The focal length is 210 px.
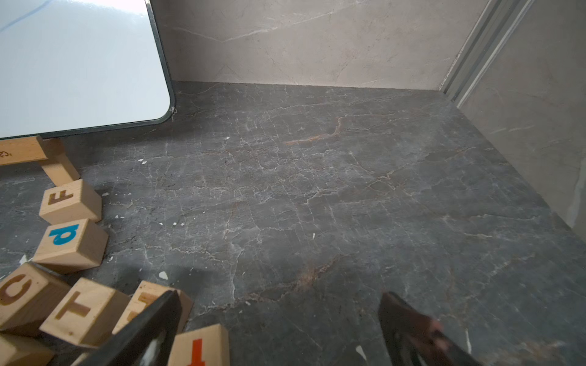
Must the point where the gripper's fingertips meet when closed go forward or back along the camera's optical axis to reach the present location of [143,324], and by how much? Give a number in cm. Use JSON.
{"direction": "back", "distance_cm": 3.0}

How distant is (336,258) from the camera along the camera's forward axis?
183 mm

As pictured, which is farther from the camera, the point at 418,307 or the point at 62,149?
the point at 62,149

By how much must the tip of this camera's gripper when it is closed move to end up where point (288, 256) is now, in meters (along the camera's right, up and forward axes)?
(0.005, -0.010, 0.088)

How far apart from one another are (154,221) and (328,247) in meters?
0.17

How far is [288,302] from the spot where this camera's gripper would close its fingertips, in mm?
74

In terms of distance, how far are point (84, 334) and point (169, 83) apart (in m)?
0.19

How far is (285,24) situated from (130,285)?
1.260 ft

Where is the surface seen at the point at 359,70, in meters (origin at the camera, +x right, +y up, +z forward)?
(0.141, 0.192, 0.373)

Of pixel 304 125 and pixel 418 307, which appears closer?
pixel 418 307

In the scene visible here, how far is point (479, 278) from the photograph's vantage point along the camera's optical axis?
6.86 inches

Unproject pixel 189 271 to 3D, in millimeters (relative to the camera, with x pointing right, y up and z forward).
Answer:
(-78, -69, 173)

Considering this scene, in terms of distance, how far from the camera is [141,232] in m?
0.19

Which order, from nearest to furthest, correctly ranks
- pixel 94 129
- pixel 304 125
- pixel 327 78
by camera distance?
pixel 94 129 < pixel 304 125 < pixel 327 78

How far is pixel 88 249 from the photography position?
6.49 inches

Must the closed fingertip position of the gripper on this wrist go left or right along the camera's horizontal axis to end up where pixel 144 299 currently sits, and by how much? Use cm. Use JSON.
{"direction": "left", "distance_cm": 9.1}

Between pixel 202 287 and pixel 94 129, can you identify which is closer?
pixel 202 287

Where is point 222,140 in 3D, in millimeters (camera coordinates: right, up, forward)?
(-82, 54, 278)

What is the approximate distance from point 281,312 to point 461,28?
463 mm

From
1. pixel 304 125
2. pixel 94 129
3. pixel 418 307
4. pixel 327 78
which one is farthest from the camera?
pixel 327 78

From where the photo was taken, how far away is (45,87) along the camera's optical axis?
0.18 meters

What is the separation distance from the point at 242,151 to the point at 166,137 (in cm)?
10.8

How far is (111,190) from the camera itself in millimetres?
222

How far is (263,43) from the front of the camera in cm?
35.3

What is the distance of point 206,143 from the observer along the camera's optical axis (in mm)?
274

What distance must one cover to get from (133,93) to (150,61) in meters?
0.03

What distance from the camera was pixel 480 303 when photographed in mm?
163
